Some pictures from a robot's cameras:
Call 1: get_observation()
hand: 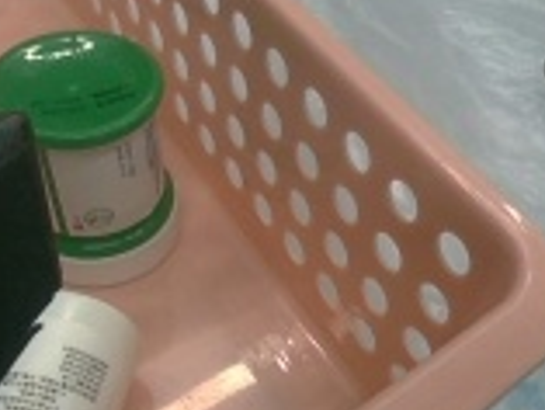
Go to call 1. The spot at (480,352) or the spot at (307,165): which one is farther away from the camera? The spot at (307,165)
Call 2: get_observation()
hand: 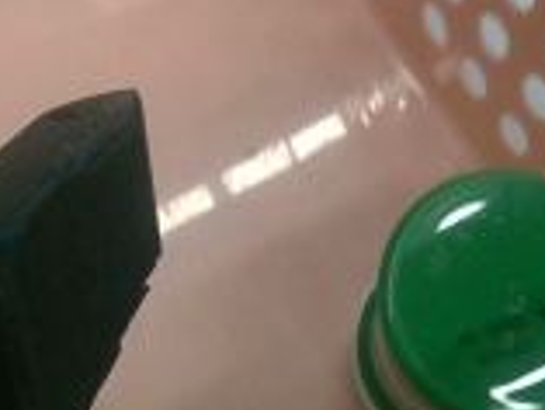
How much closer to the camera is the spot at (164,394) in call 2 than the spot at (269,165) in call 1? 1.4 inches
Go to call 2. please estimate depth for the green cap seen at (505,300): 4.1 inches
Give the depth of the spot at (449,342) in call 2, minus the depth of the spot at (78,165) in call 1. -2.9 inches
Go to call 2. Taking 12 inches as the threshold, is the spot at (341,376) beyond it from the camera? Nope
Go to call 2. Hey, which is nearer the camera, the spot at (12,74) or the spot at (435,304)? The spot at (435,304)
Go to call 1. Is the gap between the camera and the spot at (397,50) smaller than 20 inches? Yep
